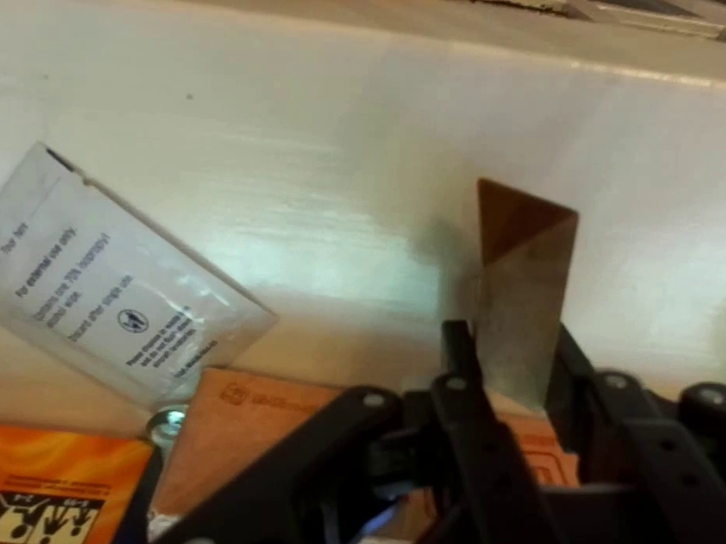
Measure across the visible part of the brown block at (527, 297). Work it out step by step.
Real span ≈ 2.2 cm
Edges: (476, 288), (562, 304)
Apparent span = √((562 − 476)² + (304 − 288)²) = 87 px
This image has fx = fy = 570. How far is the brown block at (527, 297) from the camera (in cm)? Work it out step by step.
Depth = focal length × real span / apparent span = 570 × 2.2 / 87 = 14.4 cm
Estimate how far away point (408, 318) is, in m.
0.177
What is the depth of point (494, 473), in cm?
9.2
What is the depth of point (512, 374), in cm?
15.1
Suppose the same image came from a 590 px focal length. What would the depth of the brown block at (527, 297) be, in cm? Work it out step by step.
Depth = focal length × real span / apparent span = 590 × 2.2 / 87 = 14.9 cm
